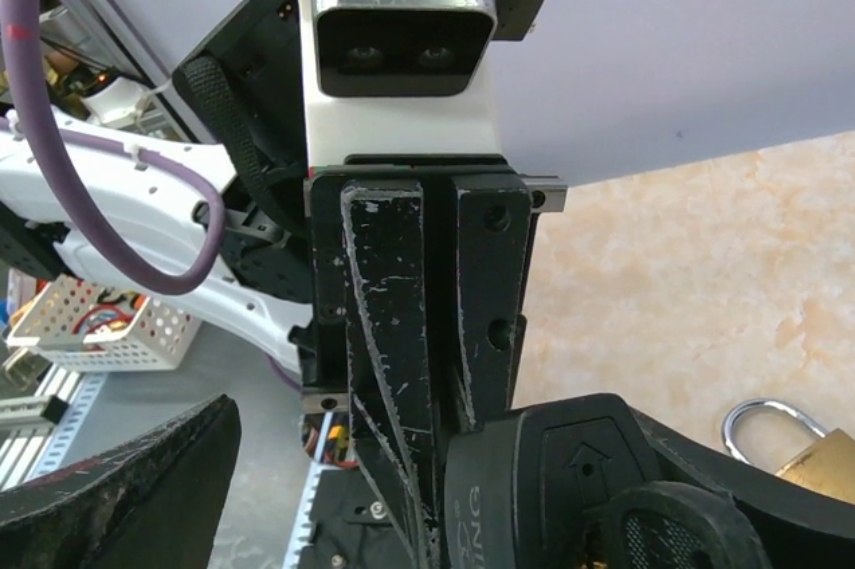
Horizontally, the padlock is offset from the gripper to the right.
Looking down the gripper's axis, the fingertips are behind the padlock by eight centimetres.
